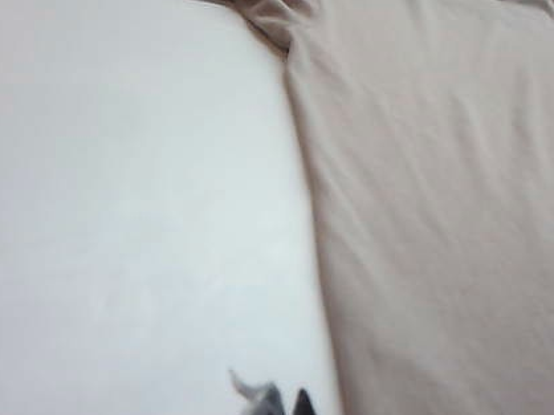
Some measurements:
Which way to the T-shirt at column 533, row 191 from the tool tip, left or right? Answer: It's right for the T-shirt at column 533, row 191.
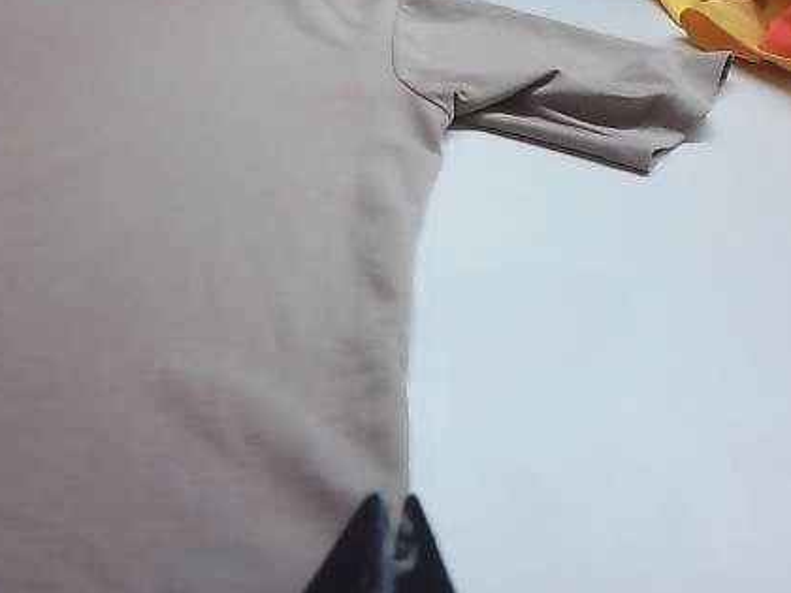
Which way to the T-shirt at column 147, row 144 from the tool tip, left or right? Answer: It's left for the T-shirt at column 147, row 144.
